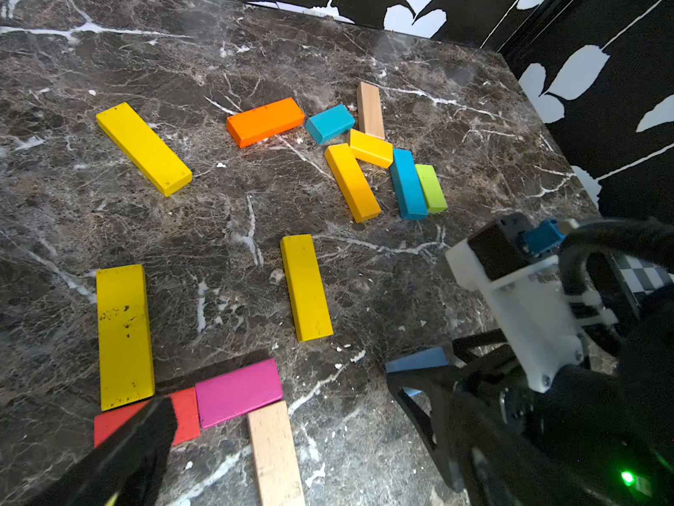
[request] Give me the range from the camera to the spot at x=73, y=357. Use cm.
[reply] ~17.9 cm
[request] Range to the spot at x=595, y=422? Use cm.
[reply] ~15.2 cm
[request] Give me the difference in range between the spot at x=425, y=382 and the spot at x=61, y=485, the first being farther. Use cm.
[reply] ~14.0 cm
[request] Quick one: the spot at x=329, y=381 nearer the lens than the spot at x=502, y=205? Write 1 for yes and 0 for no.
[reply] 1
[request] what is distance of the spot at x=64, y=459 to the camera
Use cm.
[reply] ~16.2 cm
